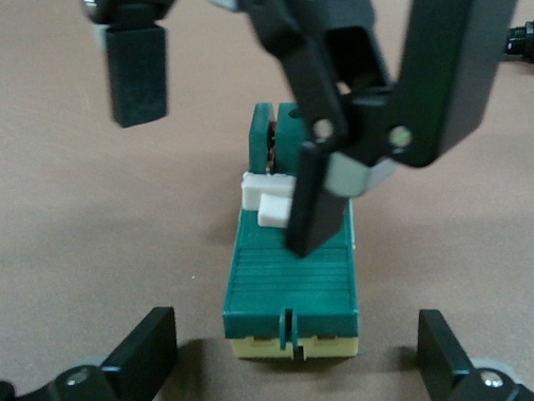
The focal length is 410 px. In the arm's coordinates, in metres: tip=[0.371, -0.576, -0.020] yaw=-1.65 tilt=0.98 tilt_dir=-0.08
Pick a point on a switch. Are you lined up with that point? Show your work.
Switch: pixel (291, 264)
Going straight down, the gripper lands at: (298, 333)
Error right in the image ≈ 0.000 m
Error up in the image ≈ 0.002 m
Image right, in the arm's axes = (cos(yaw), sin(yaw)) = (cos(-1.65), sin(-1.65)) = (-0.079, -0.997)
Image up, in the arm's axes = (-sin(yaw), cos(yaw)) = (0.997, -0.079)
Move = error right × image right + error up × image up = 0.000 × (-0.079, -0.997) + 0.002 × (0.997, -0.079) = (0.002, 0.000) m
Target = tip + move = (0.371, -0.576) + (0.002, 0.000) = (0.373, -0.576) m
Distance to move = √(0.002² + 0.000²) = 0.002 m
Lined up (within 0.02 m)? 0.002 < 0.02, so yes
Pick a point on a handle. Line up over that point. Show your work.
Handle: pixel (266, 197)
Going straight down, the gripper lands at: (298, 333)
Error right in the image ≈ -0.008 m
Error up in the image ≈ 0.018 m
Image right, in the arm's axes = (cos(yaw), sin(yaw)) = (cos(-1.65), sin(-1.65)) = (-0.079, -0.997)
Image up, in the arm's axes = (-sin(yaw), cos(yaw)) = (0.997, -0.079)
Move = error right × image right + error up × image up = -0.008 × (-0.079, -0.997) + 0.018 × (0.997, -0.079) = (0.019, 0.007) m
Target = tip + move = (0.371, -0.576) + (0.019, 0.007) = (0.390, -0.569) m
Distance to move = √(0.019² + 0.007²) = 0.02025 m
Lined up before the move (within 0.02 m)? 0.02025 ≥ 0.02, so no
